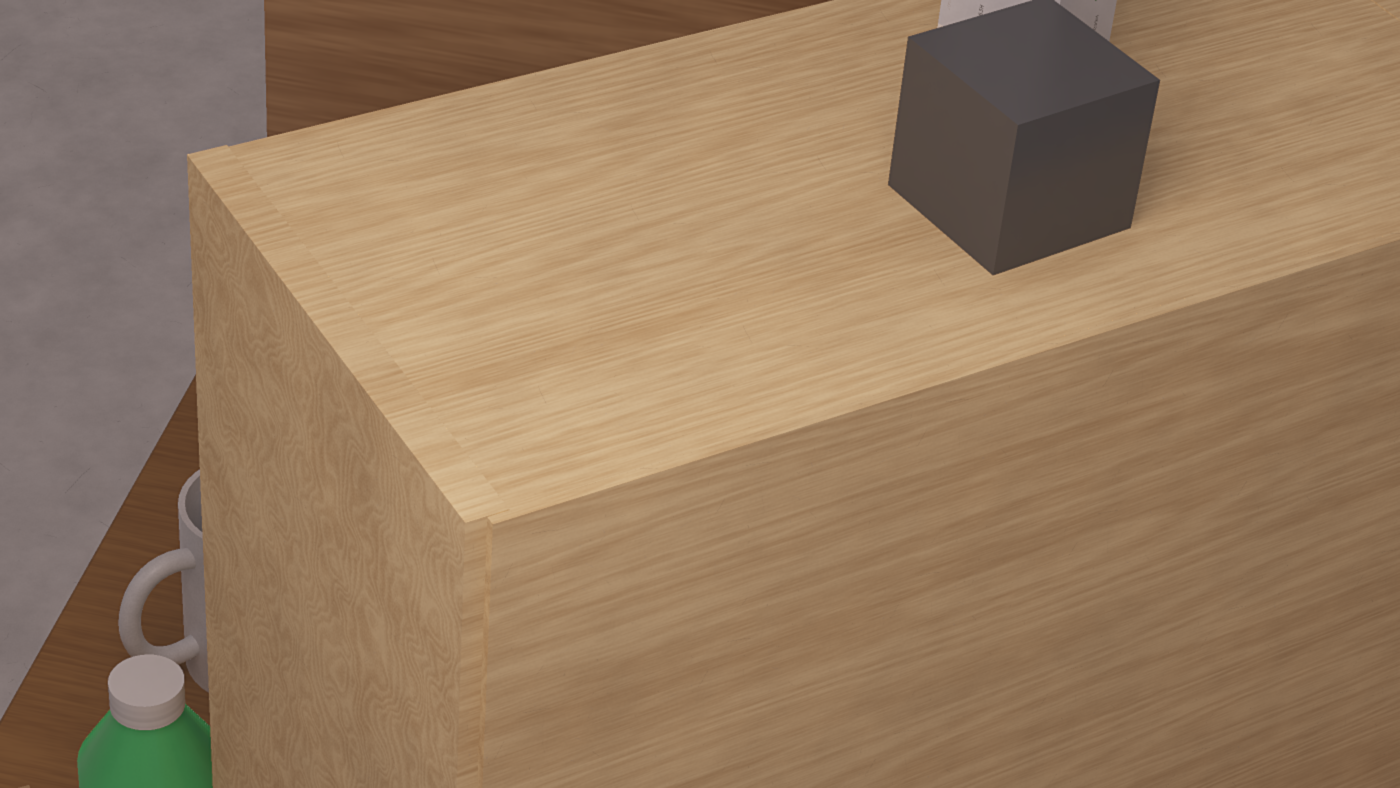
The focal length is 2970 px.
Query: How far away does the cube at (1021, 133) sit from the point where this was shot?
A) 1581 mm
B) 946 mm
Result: B) 946 mm
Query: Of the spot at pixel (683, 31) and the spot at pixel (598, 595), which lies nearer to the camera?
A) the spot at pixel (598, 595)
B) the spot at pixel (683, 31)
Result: A) the spot at pixel (598, 595)
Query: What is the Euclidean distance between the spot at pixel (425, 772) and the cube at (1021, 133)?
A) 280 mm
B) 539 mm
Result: A) 280 mm
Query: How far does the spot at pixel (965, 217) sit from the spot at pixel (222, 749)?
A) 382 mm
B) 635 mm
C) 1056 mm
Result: A) 382 mm
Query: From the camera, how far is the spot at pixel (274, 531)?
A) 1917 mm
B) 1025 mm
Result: B) 1025 mm
